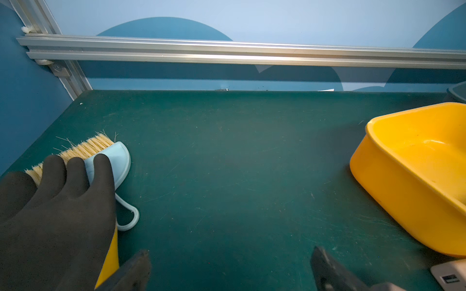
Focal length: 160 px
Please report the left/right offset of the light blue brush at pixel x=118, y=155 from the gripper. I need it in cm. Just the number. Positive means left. +14.3
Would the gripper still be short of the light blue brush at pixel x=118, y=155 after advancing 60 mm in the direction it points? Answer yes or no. yes
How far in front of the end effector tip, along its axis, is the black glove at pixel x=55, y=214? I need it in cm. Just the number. 4.0
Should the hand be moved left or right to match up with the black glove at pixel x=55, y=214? left
